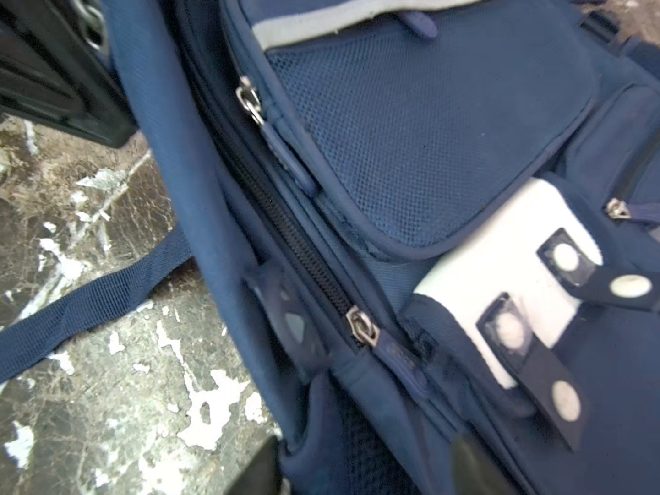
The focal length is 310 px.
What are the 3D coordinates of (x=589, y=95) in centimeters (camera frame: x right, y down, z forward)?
(15.3, -8.3, 16.5)

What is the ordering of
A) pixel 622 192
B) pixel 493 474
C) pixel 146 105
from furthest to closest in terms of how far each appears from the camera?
1. pixel 622 192
2. pixel 146 105
3. pixel 493 474

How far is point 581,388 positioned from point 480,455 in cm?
8.1

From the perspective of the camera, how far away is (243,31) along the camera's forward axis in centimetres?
11.0

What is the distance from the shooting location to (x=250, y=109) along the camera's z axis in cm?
11.6

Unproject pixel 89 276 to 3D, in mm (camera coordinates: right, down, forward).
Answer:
(-137, 16, 196)

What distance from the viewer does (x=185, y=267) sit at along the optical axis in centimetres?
19.8

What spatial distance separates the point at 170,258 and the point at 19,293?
8.0 centimetres

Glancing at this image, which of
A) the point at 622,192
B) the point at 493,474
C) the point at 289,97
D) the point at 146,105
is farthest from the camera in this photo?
the point at 622,192

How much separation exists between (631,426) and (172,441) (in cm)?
22.5

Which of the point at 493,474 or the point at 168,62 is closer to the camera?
the point at 493,474

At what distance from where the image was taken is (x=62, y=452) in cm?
17.0

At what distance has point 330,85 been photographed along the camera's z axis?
0.12 meters

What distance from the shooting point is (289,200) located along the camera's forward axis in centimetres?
11.8

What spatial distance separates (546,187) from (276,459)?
16.0cm

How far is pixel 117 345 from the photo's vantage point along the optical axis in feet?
0.61

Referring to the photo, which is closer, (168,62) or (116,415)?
(168,62)

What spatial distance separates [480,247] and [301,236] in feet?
0.26

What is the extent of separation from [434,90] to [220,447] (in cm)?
20.2

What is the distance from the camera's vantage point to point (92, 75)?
102 millimetres

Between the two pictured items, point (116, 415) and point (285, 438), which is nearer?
point (285, 438)

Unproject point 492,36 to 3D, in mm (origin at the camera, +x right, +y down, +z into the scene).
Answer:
(89, -108, 161)

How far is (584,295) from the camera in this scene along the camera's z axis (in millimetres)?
129
